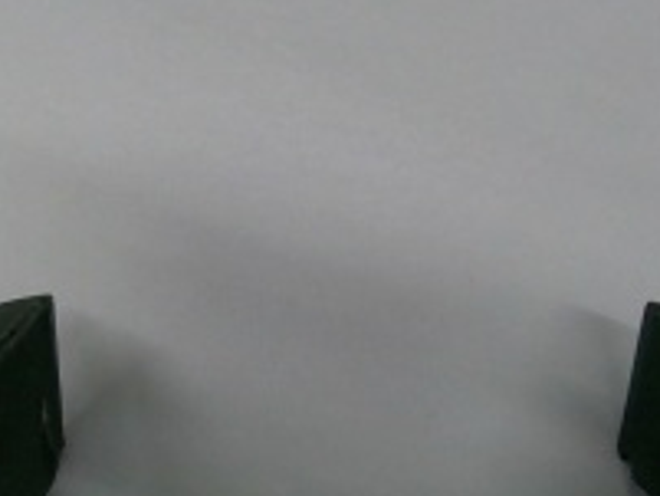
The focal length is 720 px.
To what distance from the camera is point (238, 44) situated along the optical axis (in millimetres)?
143

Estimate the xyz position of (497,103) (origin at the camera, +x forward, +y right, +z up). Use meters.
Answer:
(0.139, 0.031, 0.027)

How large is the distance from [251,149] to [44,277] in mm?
43

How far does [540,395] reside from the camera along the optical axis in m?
0.110

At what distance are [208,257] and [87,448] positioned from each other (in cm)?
3.6

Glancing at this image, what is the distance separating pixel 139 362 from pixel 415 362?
43 millimetres

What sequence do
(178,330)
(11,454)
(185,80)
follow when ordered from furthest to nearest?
(185,80) > (178,330) > (11,454)

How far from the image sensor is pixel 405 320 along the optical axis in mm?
115

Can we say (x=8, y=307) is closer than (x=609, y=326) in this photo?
Yes

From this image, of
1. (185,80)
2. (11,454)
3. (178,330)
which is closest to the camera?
(11,454)

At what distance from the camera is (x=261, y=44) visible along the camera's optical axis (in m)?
0.143

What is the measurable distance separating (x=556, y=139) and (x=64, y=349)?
0.095 m

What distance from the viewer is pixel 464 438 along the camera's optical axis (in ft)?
0.350

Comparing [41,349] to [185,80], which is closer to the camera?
[41,349]

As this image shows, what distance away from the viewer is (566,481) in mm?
105

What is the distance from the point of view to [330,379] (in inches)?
4.30

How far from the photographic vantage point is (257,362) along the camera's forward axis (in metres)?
0.110

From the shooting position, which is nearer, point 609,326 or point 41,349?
point 41,349

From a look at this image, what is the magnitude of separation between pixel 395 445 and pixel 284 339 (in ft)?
0.077

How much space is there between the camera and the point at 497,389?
0.110 metres

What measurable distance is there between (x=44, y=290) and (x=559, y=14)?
0.375ft

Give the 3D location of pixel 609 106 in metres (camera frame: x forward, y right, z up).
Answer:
(0.139, 0.052, 0.026)

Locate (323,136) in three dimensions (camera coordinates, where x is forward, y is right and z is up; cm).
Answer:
(13.3, -0.2, 2.0)
